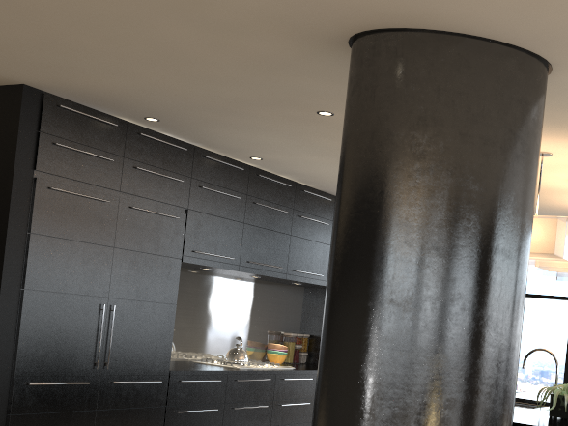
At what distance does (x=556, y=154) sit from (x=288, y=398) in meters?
3.51

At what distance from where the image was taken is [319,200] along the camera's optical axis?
317 inches

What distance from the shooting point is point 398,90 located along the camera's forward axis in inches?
137

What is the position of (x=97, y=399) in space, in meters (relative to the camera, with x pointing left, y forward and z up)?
(1.26, 5.71, -1.25)

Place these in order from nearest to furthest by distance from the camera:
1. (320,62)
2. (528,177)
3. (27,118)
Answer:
(528,177) < (320,62) < (27,118)

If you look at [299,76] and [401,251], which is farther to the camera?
[299,76]

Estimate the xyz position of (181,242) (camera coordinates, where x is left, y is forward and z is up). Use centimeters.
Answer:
(76, 641, -23)

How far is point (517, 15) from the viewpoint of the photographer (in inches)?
127

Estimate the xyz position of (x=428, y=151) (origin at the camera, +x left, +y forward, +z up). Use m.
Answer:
(-0.58, 3.43, 0.25)

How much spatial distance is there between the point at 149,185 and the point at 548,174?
2842 mm

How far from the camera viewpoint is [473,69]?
11.4ft

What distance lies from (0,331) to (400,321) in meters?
2.77

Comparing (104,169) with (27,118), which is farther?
(104,169)

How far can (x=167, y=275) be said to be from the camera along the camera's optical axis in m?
6.29

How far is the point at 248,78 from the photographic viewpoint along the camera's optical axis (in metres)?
4.54

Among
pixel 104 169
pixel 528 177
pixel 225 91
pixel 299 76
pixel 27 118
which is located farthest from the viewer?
pixel 104 169

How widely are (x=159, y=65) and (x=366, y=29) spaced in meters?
1.33

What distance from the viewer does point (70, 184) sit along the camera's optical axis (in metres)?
5.53

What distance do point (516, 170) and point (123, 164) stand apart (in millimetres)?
3132

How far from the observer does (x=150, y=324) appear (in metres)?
6.14

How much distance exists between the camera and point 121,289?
589 cm

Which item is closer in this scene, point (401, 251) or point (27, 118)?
point (401, 251)

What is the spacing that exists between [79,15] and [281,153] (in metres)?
2.78
